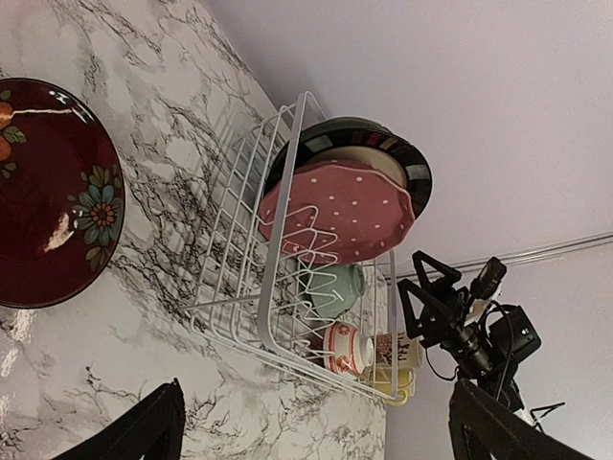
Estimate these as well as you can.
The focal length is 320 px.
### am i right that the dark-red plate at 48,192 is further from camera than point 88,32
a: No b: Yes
a

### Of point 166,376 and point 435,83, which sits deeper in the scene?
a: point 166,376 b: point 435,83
b

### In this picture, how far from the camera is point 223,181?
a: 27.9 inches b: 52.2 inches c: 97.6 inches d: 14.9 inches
d

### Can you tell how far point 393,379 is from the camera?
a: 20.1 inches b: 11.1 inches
a

